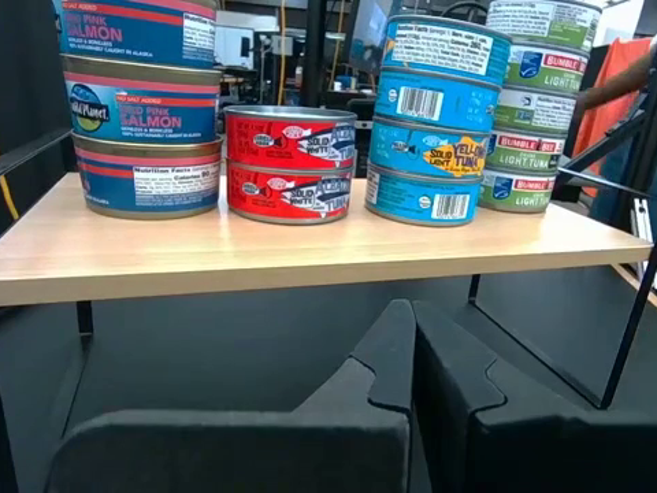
Could you tell me the width of the blue tin @ <424, 200>, in centimetres? Format: JSON Answer: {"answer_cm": 3.2}
I need the actual distance from the blue-labelled tin @ <442, 45> to the blue tin @ <424, 200>, not the on-screen one. Answer in centimetres. Format: JSON Answer: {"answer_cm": 9.8}
What's the physical length of the blue tin @ <424, 200>, in centimetres? Format: JSON Answer: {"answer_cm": 8.0}
